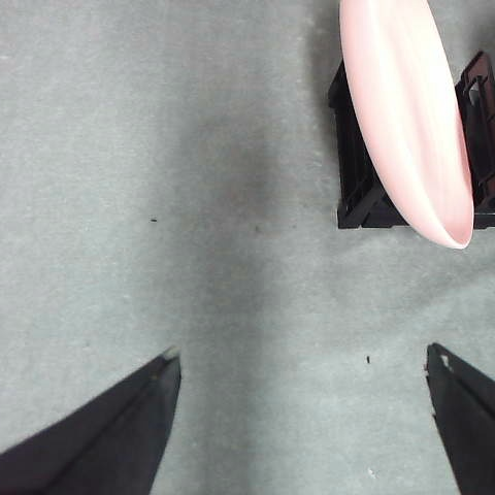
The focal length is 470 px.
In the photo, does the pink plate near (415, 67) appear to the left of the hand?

nope

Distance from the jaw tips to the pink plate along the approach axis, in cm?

21.6 cm

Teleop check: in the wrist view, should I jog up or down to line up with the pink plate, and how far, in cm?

up by 7.4 cm

